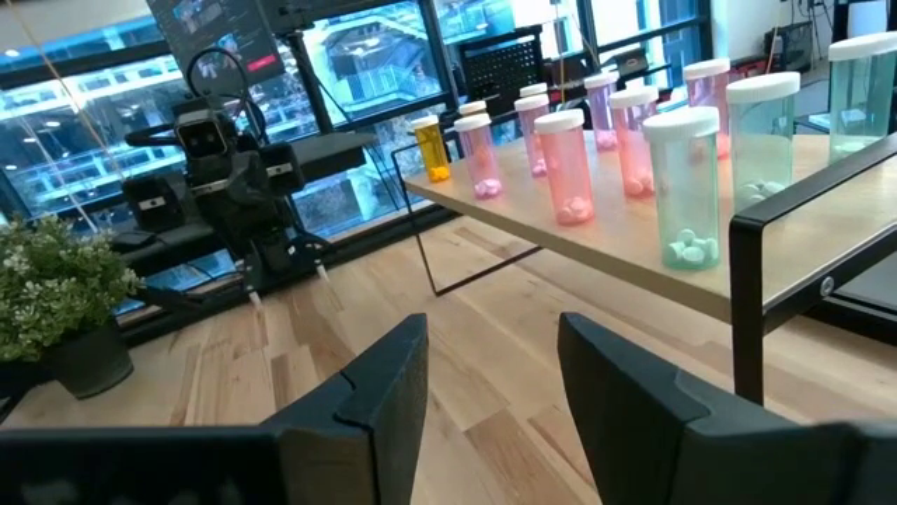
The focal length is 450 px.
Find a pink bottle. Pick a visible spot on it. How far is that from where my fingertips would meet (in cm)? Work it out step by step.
Where the fingertips would meet: at (501, 330), depth ≈ 10.9 cm
Pink bottle: at (558, 126), depth ≈ 23.7 cm
Forward = object depth − fingertip depth = 23.7 − 10.9 = 12.8 cm
Right of the fingertips ≈ 4.2 cm
Down from the fingertips ≈ -8.5 cm
Total distance = √(forward² + right² + down²) = √(12.8² + 4.2² + (-8.5)²) = 15.9 cm
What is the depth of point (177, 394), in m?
0.49
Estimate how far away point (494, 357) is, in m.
0.41
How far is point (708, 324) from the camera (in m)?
0.38
